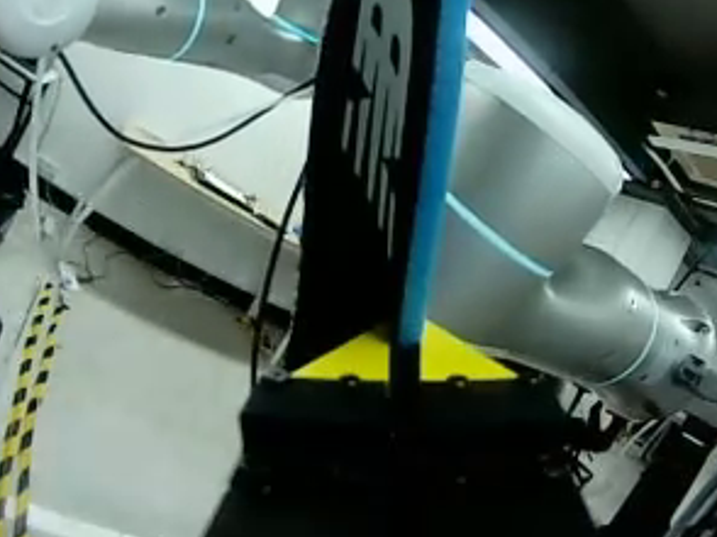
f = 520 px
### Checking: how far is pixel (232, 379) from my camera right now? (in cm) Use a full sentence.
The estimated depth of pixel (232, 379) from the camera is 262.5 centimetres.

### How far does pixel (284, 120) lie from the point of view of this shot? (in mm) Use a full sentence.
Pixel (284, 120) lies at roughly 3113 millimetres from the camera.

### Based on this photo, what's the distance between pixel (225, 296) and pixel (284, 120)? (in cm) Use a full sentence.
The estimated distance from pixel (284, 120) to pixel (225, 296) is 127.0 centimetres.

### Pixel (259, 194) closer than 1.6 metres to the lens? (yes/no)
no

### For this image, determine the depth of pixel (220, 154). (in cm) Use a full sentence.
In this image, the depth of pixel (220, 154) is roughly 302.3 centimetres.

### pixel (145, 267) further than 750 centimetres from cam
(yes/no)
no

